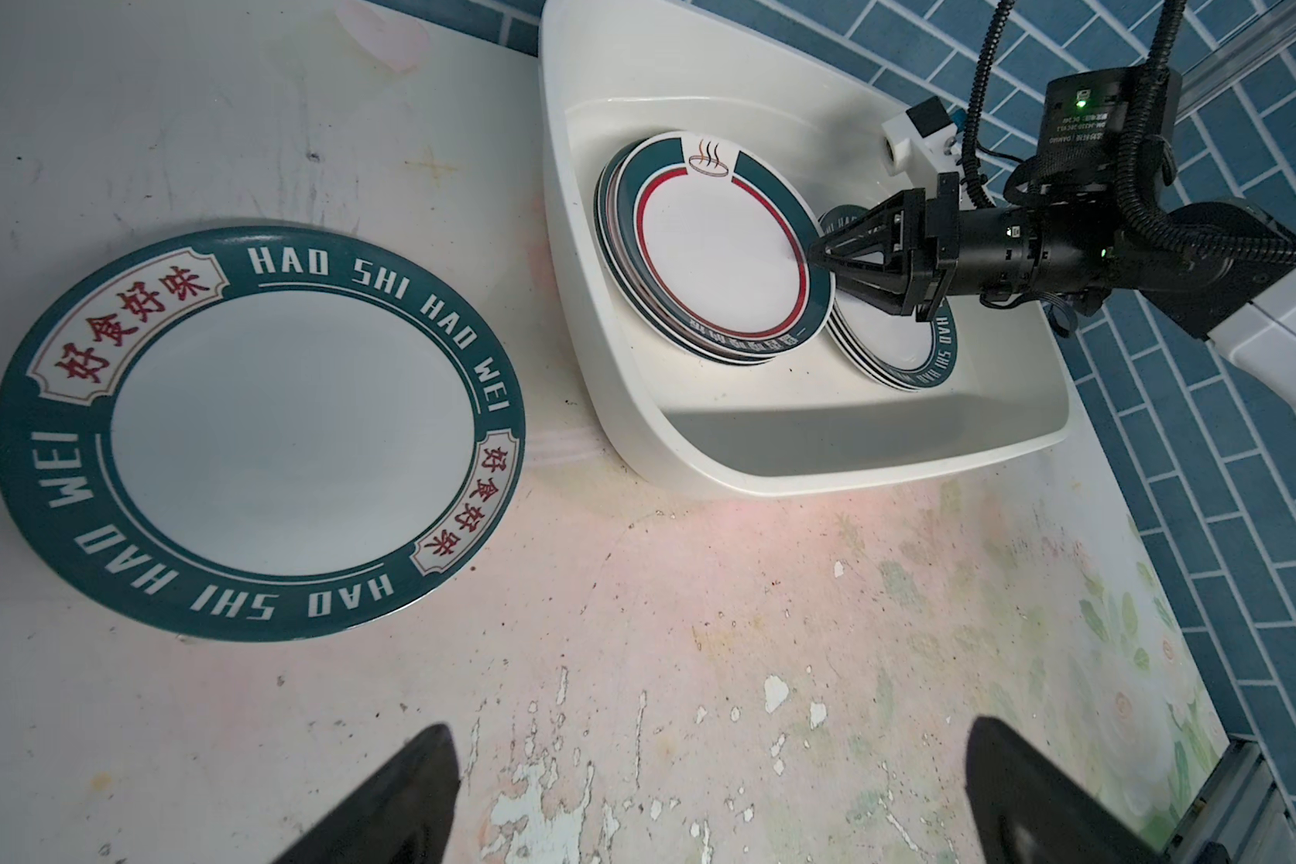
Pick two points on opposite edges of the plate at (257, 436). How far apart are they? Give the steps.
Physical size ≈ 17.6 cm
Edges: (258, 227), (258, 639)
Size in the image = 639 − 227 = 412 px
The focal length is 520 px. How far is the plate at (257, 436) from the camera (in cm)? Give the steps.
Distance = focal length × physical size / size in the image = 520 × 17.6 / 412 = 22.2 cm
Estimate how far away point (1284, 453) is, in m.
0.61
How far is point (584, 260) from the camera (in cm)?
24.6
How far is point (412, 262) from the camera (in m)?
0.28
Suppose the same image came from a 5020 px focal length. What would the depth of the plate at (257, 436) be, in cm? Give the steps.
Distance = focal length × physical size / size in the image = 5020 × 17.6 / 412 = 214.4 cm
